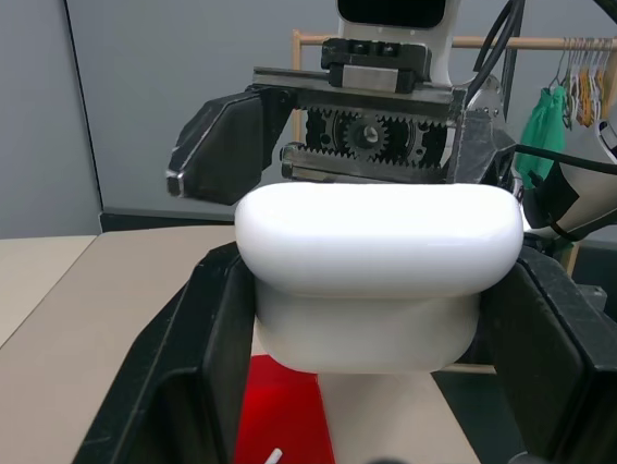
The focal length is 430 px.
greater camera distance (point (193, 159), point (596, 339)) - Point (193, 159).
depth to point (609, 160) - 278 millimetres.
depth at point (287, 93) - 154 millimetres.
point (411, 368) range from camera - 90 millimetres.
